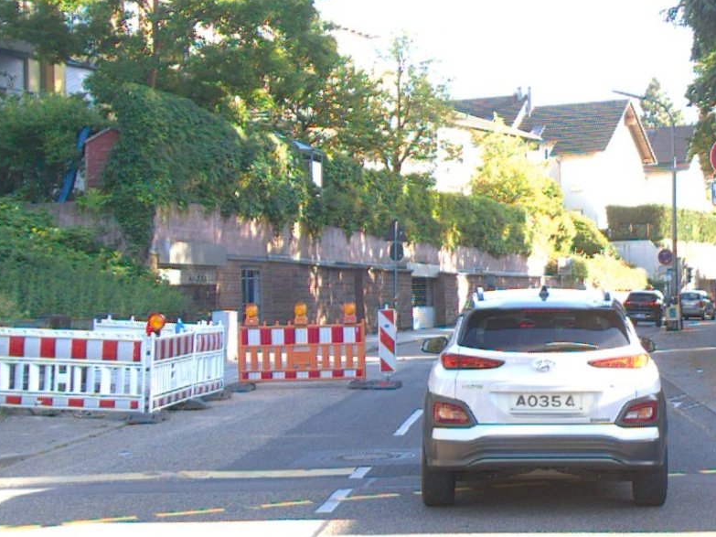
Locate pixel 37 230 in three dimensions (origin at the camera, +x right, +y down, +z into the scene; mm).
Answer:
(-7229, -800, 35041)

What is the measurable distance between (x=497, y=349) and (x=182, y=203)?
28.6 metres

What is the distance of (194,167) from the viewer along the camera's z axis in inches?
1525

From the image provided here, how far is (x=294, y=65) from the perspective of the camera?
48391 millimetres

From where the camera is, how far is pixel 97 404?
64.7 feet

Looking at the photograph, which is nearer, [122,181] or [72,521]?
[72,521]

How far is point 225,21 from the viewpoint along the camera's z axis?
139ft

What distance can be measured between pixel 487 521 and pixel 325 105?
48.1 metres

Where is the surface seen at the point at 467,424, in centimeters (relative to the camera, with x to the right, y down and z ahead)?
(75, 102, 1011)

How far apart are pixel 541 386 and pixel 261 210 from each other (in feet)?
109

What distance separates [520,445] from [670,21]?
2124cm

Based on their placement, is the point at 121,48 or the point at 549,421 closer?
the point at 549,421

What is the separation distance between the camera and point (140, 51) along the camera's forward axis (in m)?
43.2

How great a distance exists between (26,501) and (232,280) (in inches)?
1129

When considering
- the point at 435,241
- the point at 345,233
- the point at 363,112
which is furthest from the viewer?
the point at 435,241

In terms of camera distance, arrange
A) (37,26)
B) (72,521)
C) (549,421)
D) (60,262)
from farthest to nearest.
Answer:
(37,26), (60,262), (72,521), (549,421)

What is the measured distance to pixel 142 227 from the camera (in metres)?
36.6

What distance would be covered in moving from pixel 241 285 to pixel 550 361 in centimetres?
3196

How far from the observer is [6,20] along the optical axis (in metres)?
45.9

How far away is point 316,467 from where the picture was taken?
1400 cm

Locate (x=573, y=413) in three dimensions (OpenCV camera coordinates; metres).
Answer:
(1.46, 0.94, 9.90)

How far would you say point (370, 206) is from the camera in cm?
5598
